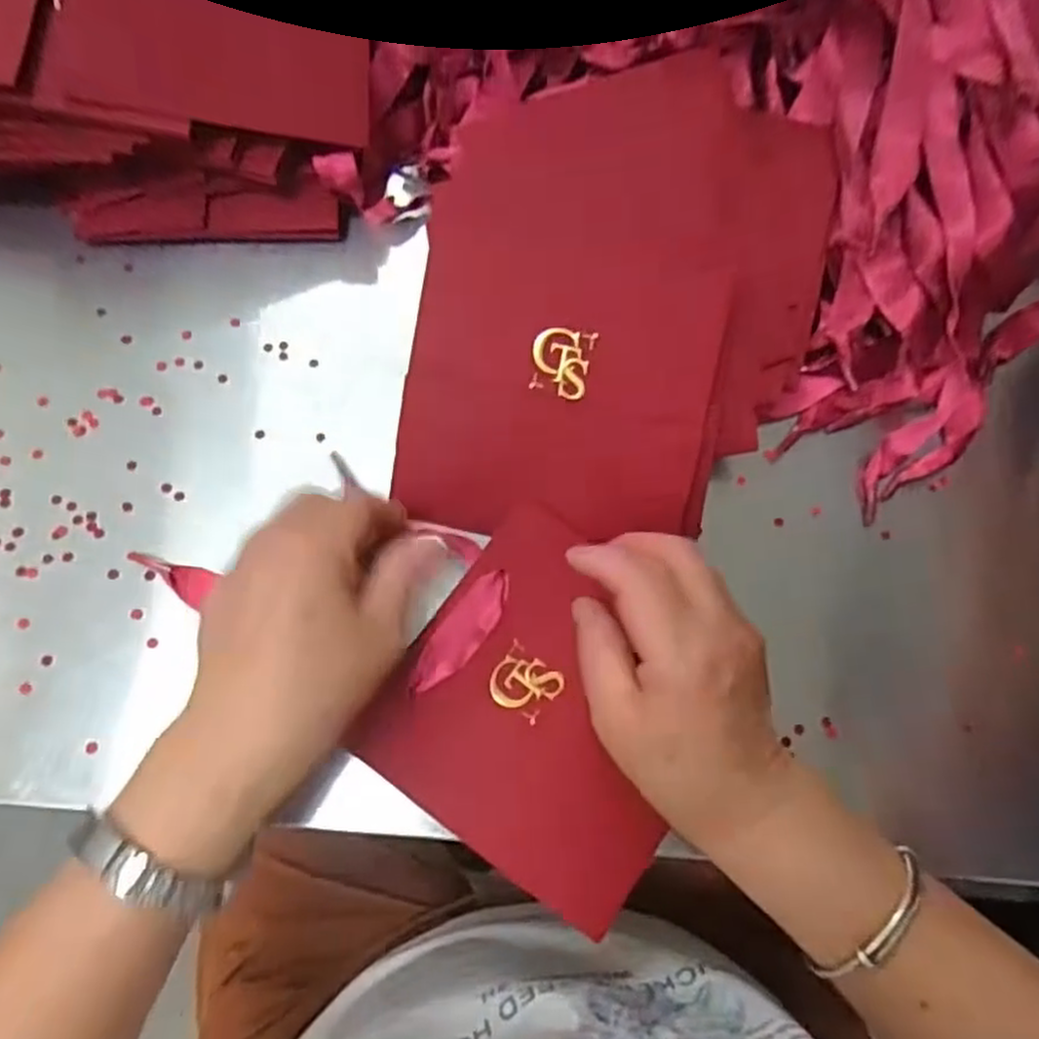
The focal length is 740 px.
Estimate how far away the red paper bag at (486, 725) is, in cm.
33.2
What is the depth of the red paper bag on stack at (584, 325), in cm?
34.6
